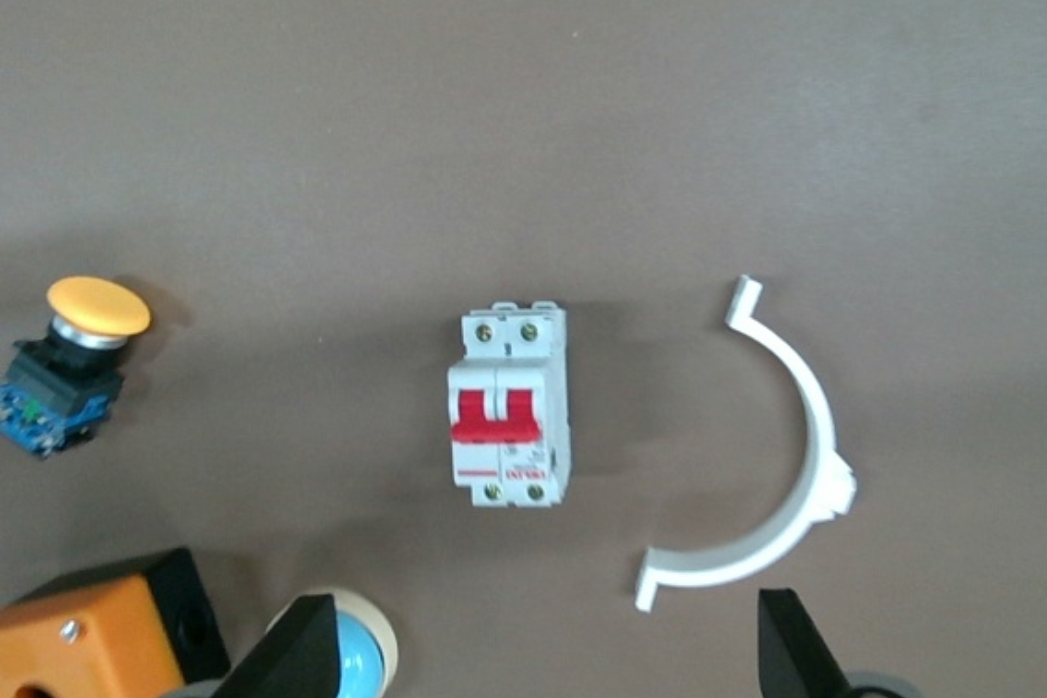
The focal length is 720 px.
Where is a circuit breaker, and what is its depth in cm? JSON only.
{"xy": [506, 388], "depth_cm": 25.9}
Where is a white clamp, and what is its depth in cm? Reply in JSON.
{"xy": [822, 493], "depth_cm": 30.0}
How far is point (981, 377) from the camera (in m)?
0.30
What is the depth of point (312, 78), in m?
0.31
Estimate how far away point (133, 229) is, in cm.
32.8
